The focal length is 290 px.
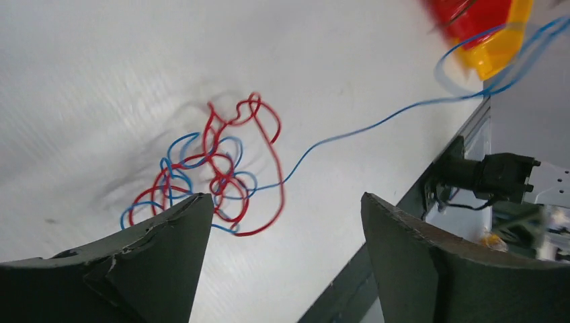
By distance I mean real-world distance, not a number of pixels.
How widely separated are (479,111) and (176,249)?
81.8cm

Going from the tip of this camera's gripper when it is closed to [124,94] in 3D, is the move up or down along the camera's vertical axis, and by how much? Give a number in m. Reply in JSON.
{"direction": "up", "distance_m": 0.068}

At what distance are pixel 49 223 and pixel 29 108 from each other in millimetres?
73

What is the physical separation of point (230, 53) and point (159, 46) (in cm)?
6.0

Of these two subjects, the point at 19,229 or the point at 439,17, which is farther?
the point at 439,17

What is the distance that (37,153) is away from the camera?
0.178 metres

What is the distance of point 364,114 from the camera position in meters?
0.395

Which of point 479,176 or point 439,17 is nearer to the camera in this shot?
point 439,17

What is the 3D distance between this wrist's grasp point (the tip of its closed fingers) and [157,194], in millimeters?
131

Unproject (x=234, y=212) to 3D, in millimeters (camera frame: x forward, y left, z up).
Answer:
(282, 52, -46)

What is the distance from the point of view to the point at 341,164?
38.0 centimetres

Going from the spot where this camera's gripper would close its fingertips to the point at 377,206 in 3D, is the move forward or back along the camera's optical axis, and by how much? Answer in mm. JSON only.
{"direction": "back", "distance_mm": 24}

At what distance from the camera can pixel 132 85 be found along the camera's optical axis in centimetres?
20.7

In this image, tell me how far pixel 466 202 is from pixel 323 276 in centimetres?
48.2

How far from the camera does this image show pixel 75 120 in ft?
0.618

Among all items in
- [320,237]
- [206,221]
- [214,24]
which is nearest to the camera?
[206,221]

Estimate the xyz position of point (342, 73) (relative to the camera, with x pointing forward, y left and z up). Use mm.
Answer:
(353, -64, 110)

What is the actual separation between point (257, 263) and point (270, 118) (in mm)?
153

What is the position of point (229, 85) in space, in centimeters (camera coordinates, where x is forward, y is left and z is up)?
(25.6, 5.2, 6.9)

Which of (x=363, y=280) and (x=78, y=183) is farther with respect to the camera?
(x=363, y=280)

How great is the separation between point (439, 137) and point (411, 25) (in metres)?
0.237

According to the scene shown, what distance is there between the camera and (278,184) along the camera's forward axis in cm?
31.2

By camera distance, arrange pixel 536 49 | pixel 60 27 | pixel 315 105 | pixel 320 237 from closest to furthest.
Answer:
1. pixel 60 27
2. pixel 315 105
3. pixel 320 237
4. pixel 536 49

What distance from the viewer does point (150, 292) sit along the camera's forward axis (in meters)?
0.086

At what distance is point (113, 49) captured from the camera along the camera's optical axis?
196 millimetres

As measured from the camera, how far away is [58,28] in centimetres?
17.6

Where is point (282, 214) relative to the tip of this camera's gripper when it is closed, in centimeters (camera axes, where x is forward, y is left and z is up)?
(17.4, 0.6, -3.7)
